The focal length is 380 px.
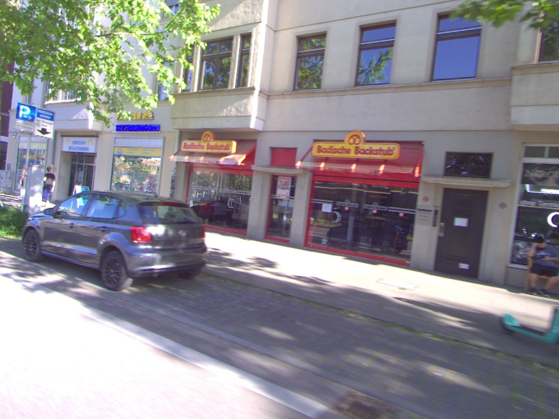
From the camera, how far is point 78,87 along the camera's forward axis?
32.5ft

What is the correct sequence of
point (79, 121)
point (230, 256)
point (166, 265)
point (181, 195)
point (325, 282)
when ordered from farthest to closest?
1. point (79, 121)
2. point (181, 195)
3. point (230, 256)
4. point (325, 282)
5. point (166, 265)

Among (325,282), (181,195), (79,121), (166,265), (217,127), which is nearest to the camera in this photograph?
(166,265)

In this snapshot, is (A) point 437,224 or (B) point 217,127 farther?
(B) point 217,127

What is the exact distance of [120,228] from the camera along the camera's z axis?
5.82 meters

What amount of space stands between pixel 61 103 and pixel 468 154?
63.2 feet

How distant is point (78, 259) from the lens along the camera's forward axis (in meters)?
6.27

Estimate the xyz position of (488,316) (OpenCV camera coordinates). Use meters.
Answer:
(3.52, 1.74, 6.24)

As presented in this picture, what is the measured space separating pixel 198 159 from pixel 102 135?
21.3 feet

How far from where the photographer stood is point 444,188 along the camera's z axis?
33.0 feet

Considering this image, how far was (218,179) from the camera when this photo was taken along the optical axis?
56.6ft

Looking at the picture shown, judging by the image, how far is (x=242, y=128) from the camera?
13067 millimetres

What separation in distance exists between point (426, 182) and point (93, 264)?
8032mm

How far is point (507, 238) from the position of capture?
29.6ft

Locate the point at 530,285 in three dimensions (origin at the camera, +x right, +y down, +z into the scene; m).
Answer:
(5.78, 1.67, 8.51)

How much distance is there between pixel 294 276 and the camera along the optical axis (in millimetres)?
8012

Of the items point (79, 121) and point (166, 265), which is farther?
point (79, 121)

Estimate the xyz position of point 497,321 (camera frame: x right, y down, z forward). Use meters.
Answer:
(3.56, 1.76, 6.04)

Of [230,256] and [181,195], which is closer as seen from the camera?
[230,256]

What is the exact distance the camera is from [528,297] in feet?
26.4

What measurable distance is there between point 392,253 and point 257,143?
6.39 metres

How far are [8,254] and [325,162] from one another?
787 cm

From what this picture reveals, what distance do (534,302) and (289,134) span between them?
8.28 meters
